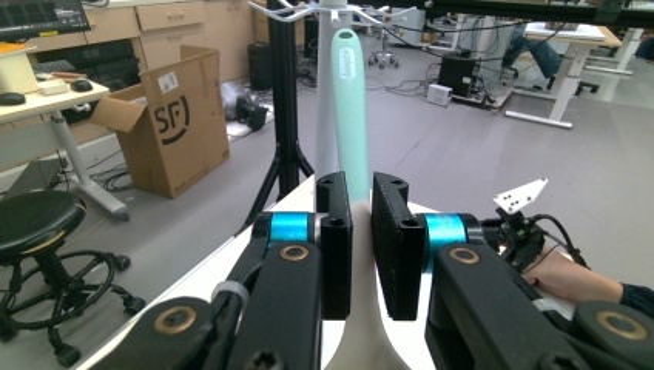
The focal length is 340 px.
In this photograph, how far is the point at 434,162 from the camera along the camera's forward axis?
216.3 centimetres

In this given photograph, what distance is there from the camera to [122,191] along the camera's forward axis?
71.67 inches

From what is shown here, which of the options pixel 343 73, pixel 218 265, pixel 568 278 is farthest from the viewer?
pixel 218 265

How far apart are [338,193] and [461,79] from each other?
3.226 metres

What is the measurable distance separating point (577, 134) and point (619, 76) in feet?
7.721

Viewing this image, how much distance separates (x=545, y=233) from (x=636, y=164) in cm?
243.8

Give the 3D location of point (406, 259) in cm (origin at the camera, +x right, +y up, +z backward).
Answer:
(1.9, -1.8, -8.0)

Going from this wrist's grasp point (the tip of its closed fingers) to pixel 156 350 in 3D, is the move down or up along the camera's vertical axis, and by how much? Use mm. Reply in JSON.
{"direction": "down", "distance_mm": 17}

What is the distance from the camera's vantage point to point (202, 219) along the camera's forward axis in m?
1.641

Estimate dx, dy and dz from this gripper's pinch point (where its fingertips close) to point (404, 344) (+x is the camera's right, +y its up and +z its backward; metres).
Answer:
(0.099, -0.216, -0.353)

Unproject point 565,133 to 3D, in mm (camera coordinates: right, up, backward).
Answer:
(1861, 407, -2597)

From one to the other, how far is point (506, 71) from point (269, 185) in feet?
10.946

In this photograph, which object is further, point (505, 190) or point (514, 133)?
point (514, 133)

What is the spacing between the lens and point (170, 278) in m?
1.331

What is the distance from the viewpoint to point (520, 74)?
374.5 centimetres

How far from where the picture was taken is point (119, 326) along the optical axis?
1131mm

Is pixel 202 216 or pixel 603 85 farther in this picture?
pixel 603 85

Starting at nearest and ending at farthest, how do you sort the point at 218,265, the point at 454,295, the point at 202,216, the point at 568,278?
the point at 454,295 → the point at 568,278 → the point at 218,265 → the point at 202,216

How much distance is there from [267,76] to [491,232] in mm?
2998

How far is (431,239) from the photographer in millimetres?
81

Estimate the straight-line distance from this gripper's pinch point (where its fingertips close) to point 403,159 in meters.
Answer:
2.132

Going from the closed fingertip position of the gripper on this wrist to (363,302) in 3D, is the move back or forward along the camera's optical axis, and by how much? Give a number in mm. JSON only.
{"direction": "back", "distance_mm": 20}

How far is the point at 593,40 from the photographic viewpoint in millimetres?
2296

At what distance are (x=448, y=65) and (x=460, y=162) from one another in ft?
3.990

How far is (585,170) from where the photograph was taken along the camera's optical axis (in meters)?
2.115

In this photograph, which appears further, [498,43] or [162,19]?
[498,43]

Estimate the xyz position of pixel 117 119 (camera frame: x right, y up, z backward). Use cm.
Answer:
(-93.5, 29.4, -148.6)
